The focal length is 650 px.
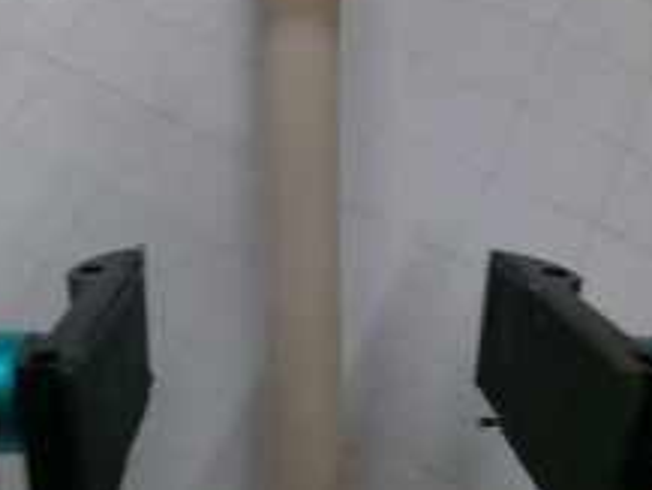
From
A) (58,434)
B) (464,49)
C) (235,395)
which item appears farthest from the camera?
(464,49)

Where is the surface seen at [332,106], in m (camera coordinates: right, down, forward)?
(0.001, -0.030, 0.143)

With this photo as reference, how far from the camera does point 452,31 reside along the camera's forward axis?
0.499 ft

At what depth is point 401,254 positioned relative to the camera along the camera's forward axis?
0.14 metres

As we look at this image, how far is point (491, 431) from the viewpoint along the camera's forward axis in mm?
127

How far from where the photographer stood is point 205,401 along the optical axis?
4.80 inches

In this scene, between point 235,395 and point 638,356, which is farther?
point 235,395

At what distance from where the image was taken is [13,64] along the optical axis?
0.451 feet

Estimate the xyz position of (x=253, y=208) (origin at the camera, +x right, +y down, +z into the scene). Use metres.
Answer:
(-0.015, -0.007, 0.134)

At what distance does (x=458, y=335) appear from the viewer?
0.433 feet

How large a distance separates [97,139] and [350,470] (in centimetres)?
8.4

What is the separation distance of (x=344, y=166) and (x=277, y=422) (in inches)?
2.14

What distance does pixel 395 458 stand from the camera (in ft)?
0.41

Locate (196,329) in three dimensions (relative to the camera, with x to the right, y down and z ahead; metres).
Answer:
(-0.026, 0.017, 0.126)

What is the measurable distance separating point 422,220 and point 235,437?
0.189ft

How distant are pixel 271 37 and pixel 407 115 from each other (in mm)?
35

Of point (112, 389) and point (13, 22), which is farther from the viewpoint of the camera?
point (13, 22)

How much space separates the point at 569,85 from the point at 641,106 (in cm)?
1.6

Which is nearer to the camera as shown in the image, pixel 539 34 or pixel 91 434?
pixel 91 434

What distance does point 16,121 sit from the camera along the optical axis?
134 millimetres

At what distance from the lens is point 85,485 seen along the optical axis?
65 millimetres

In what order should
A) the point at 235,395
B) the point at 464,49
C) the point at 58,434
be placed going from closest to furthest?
the point at 58,434
the point at 235,395
the point at 464,49

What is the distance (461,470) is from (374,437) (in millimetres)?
17
